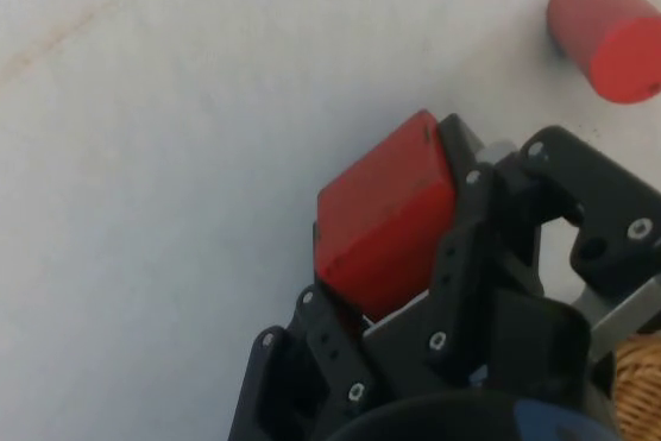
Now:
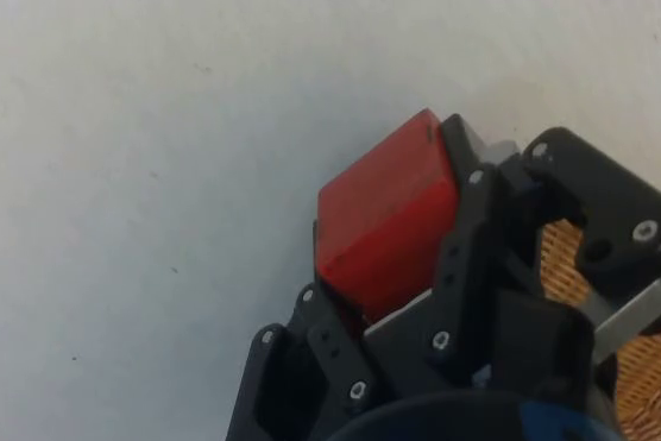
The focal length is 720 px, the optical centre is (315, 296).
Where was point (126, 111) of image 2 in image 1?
[261, 291]
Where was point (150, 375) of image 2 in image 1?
out of view
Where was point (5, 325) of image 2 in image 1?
out of view
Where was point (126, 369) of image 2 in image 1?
out of view
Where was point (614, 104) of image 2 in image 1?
out of view
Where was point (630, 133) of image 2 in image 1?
out of view
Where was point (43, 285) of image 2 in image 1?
out of view
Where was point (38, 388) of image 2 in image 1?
out of view
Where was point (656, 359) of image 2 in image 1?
out of view
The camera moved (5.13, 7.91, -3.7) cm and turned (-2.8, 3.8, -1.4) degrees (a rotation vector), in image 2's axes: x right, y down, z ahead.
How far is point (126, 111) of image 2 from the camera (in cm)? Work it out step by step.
Same point in image 1: (261, 291)
Lens distortion: small
Corrected for the turn = (261, 291) rotated by (2.8, -3.8, 1.4) degrees = (213, 254)
Shift in y = 254 − 111 = 143 px
Pixels from centre = 254 − 296 = -42 px
Depth = (focal length × move down − pixels from centre × move ahead) / shift = (720 × 7.91 − (-42) × (-3.7)) / 143 = (5695.2 − 155.4) / 143 = 5539.8 / 143 = 38.7 cm
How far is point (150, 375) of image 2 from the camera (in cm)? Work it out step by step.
Same point in image 1: out of view, so can't triangulate
Depth by eye ≈ 52.4 cm
